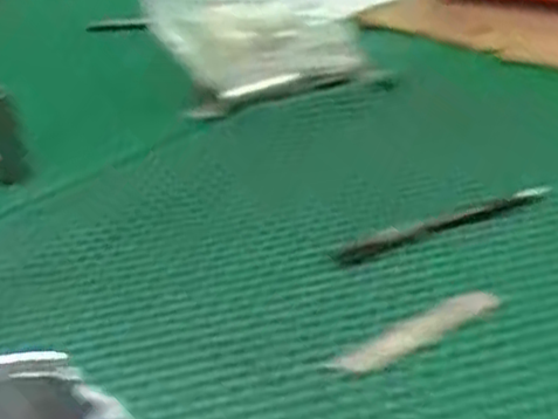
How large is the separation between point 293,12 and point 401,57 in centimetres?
12.4

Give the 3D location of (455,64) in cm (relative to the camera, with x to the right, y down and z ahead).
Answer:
(16.0, -13.1, 77.7)

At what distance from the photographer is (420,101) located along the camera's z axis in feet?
2.508

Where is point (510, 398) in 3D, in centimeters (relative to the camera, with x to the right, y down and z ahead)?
(11.2, 9.1, 41.8)

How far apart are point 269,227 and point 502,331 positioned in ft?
0.954

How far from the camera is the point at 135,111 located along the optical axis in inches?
55.75

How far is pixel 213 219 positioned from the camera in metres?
0.715

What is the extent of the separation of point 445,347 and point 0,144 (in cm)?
41.1

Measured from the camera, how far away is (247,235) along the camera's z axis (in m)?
0.712

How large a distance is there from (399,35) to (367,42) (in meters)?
0.030

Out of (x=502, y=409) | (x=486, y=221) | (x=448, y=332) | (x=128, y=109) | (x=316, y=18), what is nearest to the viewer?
(x=502, y=409)

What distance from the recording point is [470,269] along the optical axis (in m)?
0.515

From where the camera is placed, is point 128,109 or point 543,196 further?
point 128,109

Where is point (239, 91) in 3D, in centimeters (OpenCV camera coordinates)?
(-3.5, -10.3, 74.6)

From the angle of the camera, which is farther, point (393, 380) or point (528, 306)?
point (528, 306)

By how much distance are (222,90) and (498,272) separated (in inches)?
12.63

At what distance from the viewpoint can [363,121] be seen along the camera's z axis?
75.9 cm

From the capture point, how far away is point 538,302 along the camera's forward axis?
0.488 metres

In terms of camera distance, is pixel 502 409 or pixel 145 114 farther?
pixel 145 114

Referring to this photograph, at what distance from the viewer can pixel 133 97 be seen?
1.398m

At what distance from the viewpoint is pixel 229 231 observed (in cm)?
71.4

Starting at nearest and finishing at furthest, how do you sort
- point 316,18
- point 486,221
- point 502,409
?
point 502,409
point 486,221
point 316,18

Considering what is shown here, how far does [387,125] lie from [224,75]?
15.1 cm
